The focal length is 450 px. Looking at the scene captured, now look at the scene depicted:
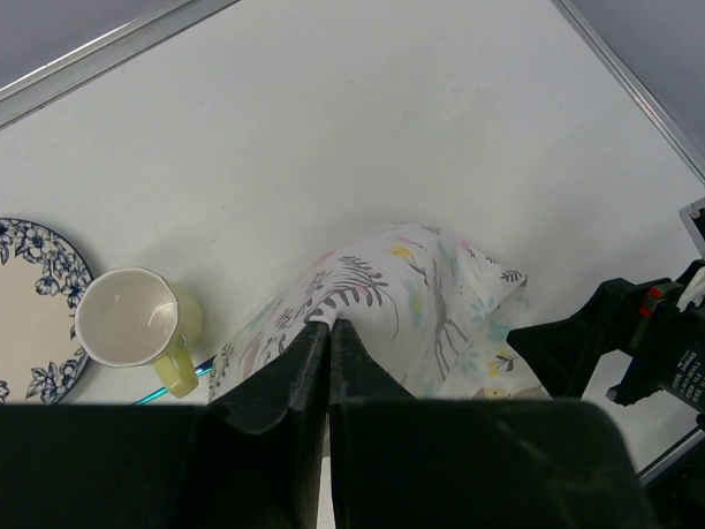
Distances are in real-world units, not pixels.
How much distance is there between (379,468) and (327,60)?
571 mm

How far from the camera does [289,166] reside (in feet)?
1.673

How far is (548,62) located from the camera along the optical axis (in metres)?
0.553

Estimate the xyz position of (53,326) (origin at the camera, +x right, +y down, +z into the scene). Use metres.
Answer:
(-0.312, 0.065, 0.461)

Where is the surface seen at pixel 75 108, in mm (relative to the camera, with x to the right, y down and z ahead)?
(-319, -179, 514)

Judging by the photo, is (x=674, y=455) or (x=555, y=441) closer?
(x=555, y=441)

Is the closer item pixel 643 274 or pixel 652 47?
pixel 643 274

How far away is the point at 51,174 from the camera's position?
497 mm

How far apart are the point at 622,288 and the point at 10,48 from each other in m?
0.634

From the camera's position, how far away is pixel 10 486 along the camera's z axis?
0.098ft

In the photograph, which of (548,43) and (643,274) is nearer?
(643,274)

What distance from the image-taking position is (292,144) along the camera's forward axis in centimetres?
51.5

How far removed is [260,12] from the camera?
0.551 metres

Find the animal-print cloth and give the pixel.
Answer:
(429, 296)

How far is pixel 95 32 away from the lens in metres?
0.531

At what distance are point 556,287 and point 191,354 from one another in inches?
15.73

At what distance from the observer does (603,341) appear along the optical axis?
0.298 m

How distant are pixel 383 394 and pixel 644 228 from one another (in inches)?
21.56
